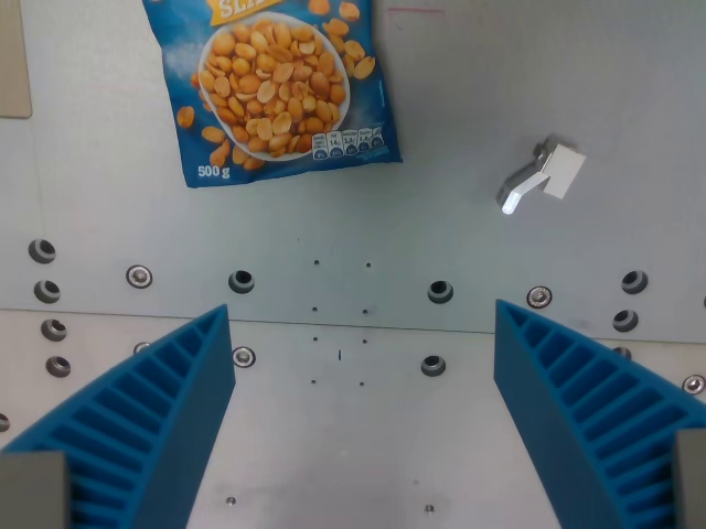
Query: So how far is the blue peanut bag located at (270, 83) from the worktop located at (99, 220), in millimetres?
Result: 157
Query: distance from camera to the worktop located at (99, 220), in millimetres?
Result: 454
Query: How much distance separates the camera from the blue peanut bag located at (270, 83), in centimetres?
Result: 39.5
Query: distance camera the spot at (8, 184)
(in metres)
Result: 0.442
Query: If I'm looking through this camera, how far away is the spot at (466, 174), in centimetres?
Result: 44.1
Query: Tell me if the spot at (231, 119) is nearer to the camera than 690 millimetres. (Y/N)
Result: Y
